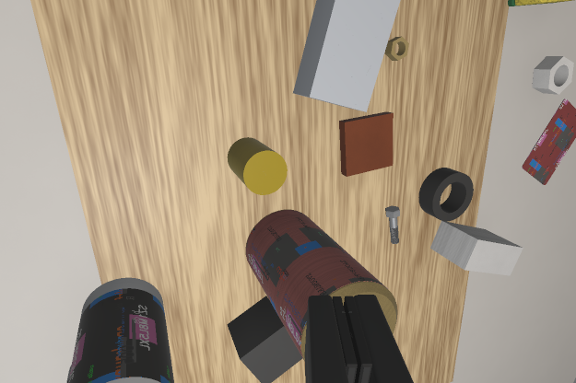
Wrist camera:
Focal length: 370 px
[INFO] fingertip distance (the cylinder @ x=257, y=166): 16 cm.
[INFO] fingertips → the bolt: 27 cm.
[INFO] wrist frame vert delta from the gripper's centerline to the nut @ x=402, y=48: Up 4 cm.
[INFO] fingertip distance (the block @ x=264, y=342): 22 cm.
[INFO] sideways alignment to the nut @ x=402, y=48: Right 9 cm.
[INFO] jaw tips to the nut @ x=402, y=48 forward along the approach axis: 25 cm.
